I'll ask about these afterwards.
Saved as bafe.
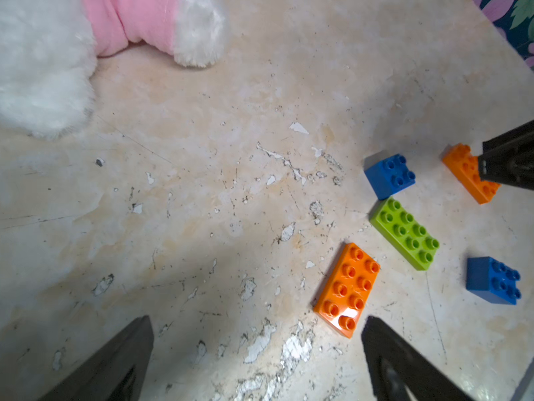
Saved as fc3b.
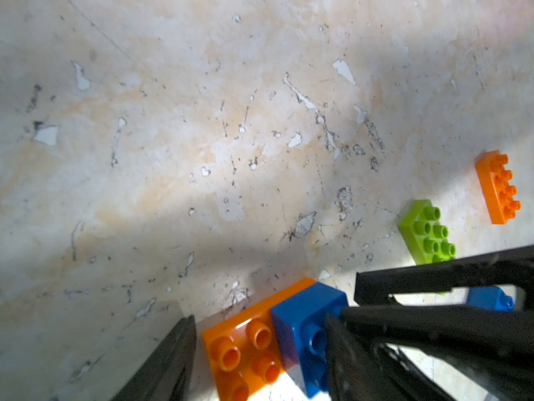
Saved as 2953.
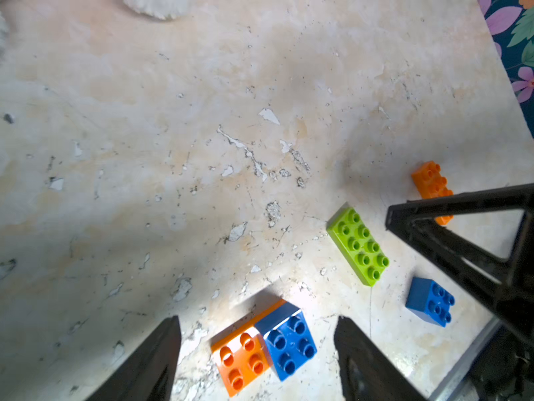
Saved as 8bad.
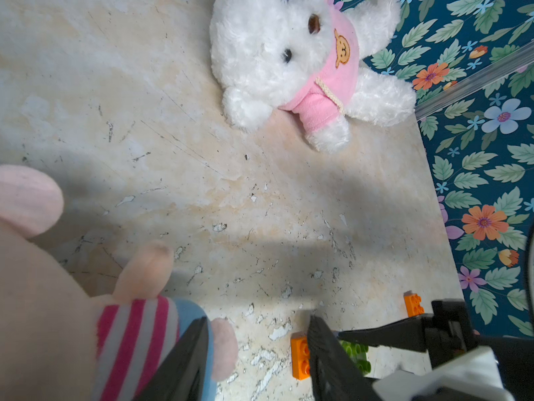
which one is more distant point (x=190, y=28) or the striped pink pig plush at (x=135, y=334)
The farther one is point (x=190, y=28).
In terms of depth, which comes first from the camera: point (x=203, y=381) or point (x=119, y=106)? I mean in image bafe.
Point (x=203, y=381) is in front.
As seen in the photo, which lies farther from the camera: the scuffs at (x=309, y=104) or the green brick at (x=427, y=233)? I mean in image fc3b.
I'd go with the green brick.
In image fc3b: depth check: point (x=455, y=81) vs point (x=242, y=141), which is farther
Point (x=455, y=81) is more distant.
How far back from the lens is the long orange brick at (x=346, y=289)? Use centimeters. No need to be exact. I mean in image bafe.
It's 18 cm away.
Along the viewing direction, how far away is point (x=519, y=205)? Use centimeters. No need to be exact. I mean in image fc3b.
22 cm, roughly.
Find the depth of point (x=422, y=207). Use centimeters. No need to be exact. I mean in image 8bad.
Close to 56 cm.
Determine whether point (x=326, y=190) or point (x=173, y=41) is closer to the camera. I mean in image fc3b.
Point (x=173, y=41).
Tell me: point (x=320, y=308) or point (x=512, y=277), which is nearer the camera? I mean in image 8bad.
Point (x=320, y=308) is nearer the lens.
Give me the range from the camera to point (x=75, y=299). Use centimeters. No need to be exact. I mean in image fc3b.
Estimated at 8 cm.
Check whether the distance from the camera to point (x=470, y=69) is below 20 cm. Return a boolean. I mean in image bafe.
false
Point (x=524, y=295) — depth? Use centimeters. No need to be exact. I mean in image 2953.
Its depth is about 9 cm.
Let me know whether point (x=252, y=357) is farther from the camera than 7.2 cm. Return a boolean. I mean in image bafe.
true
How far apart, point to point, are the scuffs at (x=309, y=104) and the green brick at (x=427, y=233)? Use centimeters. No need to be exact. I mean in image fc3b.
Close to 11 cm.
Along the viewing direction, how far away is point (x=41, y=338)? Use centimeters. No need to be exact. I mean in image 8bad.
The camera is 8 cm from point (x=41, y=338).
